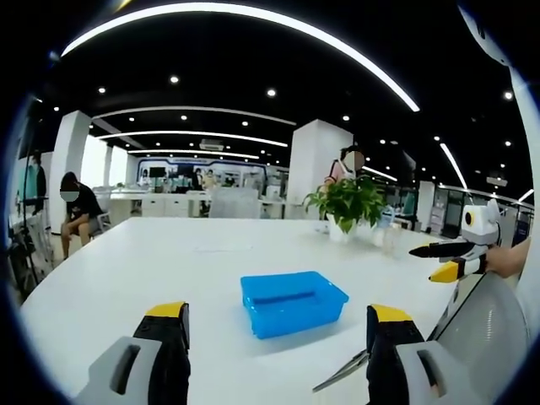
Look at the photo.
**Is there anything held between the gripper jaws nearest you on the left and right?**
No, nothing appears to be held there

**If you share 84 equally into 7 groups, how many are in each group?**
Each group has 12.

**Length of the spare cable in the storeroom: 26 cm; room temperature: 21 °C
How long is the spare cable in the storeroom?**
26 cm

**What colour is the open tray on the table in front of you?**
Bright blue

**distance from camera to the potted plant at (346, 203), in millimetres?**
691

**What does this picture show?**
It shows a wide-angle view of a bright white table in a large office, with gripper jaws in the foreground, a plastic tray, a leafy plant and a few people around.

